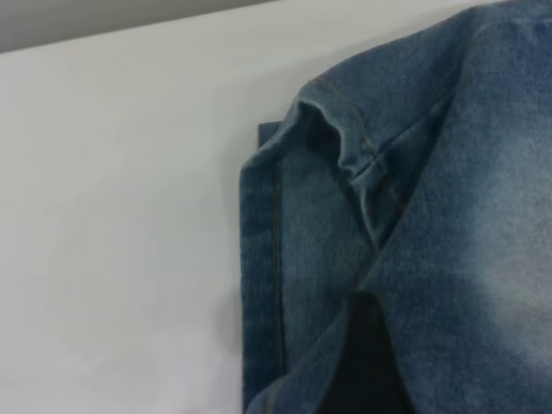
Tell me how far it is between the point at [64, 328] and the leg hems located at [276, 259]. Tell me briefly.
Answer: Looks like 9.2 cm.
Tell me how far it is between the point at [456, 129] and the point at [376, 12]. Tell me briefly.
Answer: Looks like 10.1 cm.
Tell me how far it is between the point at [347, 204] and the point at [386, 129]. Tell me briefly.
Answer: Looks like 3.4 cm.
Tell me how far it is between the point at [65, 290] and the point at [349, 223]. Tell me briefly.
Answer: Looks like 12.3 cm.
How far away from the viewer does the leg hems located at [276, 259] sit? Tell me briefly.
Answer: It's about 21.8 cm away.
Identify whichever of the point at [65, 290] and the point at [456, 129] lies farther from the camera. Tell me briefly.
Answer: My answer is the point at [65, 290].
